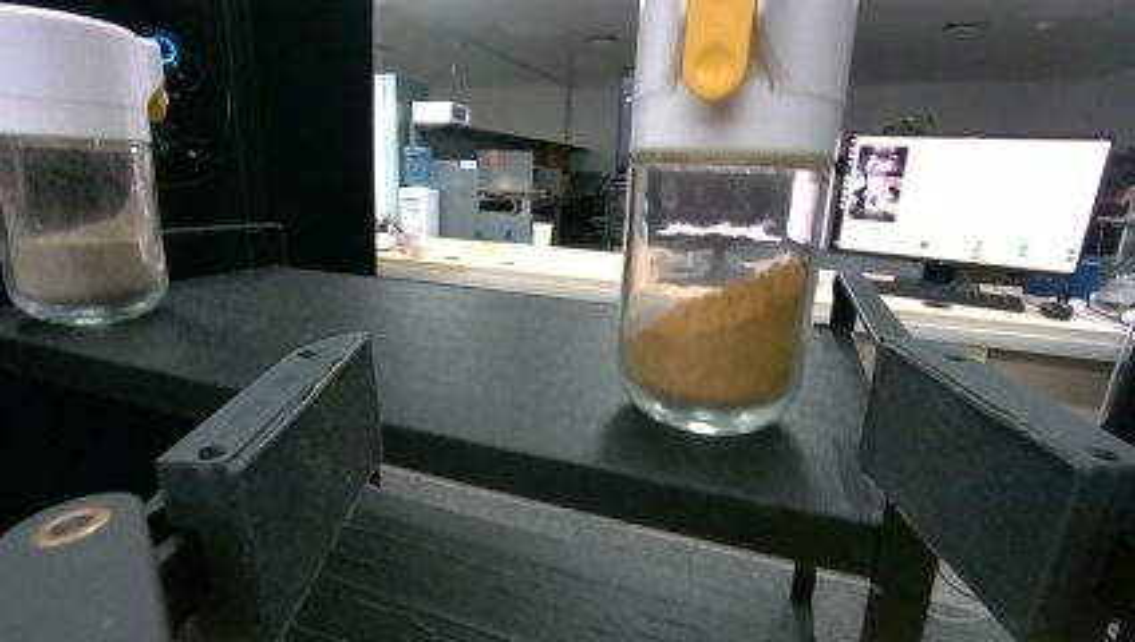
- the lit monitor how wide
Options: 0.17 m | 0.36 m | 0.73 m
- 0.36 m
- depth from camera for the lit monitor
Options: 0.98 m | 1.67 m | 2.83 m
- 1.67 m
